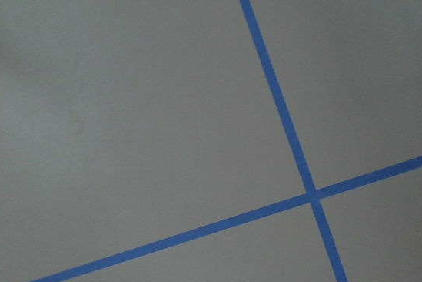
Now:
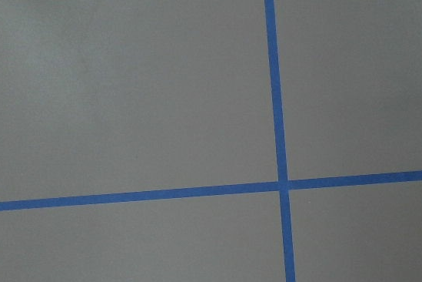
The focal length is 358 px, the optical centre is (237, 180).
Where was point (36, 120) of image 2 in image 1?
[42, 192]
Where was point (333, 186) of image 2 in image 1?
[365, 184]
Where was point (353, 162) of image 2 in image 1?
[379, 154]
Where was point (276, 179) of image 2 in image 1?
[304, 192]
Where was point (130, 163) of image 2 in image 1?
[148, 212]
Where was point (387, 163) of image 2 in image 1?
[416, 146]
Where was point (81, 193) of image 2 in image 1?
[104, 256]
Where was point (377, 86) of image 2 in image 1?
[383, 71]
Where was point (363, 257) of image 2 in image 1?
[417, 251]
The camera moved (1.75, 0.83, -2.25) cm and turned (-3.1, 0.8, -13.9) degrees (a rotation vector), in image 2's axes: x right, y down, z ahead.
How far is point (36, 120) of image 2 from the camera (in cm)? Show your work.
Match in image 1: (42, 192)
Lens distortion: small
Without the rotation = (42, 192) rotated by (3.1, -0.8, 13.9) degrees = (40, 125)
Disparity in y = 125 - 120 = 5 px, too small to triangulate
Depth by eye ~ 41.3 cm
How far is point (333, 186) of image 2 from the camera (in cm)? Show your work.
Match in image 1: (365, 184)
Lens distortion: small
Without the rotation = (365, 184) rotated by (3.1, -0.8, 13.9) degrees = (357, 195)
Disparity in x = 357 - 333 = 24 px
Pixels from centre = 357 - 237 = 120 px
Depth = (focal length * move right - pixels from centre * move ahead) / disparity = (358 * 1.75 - 120 * (-2.25)) / 24 = (626.5 - (-270)) / 24 = 896.5 / 24 = 37.4 cm
